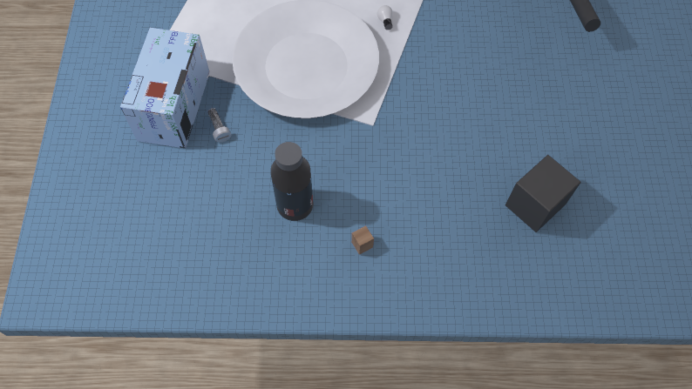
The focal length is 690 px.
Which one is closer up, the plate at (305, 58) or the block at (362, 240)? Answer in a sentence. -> The plate at (305, 58) and the block at (362, 240) differ in depth, and the closer of them is the block.
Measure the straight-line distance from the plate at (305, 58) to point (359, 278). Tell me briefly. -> Between the plate at (305, 58) and point (359, 278), the distance is 33.3cm.
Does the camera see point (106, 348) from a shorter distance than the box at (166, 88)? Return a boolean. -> false
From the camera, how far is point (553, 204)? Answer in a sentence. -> From the look of it, point (553, 204) is 80.9cm from the camera.
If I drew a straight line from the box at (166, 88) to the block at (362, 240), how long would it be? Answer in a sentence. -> The direct distance between the box at (166, 88) and the block at (362, 240) works out to 30.8cm.
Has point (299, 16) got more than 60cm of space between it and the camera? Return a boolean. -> true
